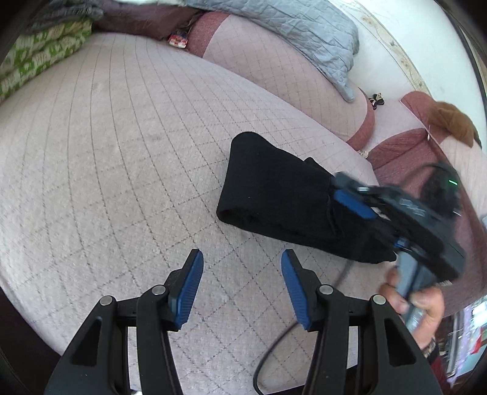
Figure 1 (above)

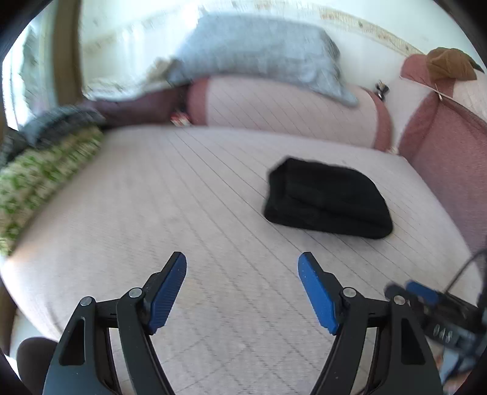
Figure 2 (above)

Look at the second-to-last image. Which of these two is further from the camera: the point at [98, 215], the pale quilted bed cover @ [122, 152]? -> pale quilted bed cover @ [122, 152]
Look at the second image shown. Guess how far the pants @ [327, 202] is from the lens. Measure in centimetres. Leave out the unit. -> 24.8
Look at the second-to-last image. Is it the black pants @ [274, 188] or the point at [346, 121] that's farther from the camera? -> point at [346, 121]
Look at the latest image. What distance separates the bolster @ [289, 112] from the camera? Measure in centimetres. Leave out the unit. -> 55.2
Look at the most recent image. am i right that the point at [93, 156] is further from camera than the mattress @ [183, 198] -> yes
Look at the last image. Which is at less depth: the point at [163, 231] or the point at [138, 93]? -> point at [163, 231]
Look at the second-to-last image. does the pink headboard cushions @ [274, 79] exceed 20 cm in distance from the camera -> yes
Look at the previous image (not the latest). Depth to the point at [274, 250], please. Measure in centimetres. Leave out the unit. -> 21.4
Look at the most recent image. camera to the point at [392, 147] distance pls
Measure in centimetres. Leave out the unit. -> 54.7
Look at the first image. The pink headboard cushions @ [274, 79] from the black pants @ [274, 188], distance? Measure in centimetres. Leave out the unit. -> 49.2
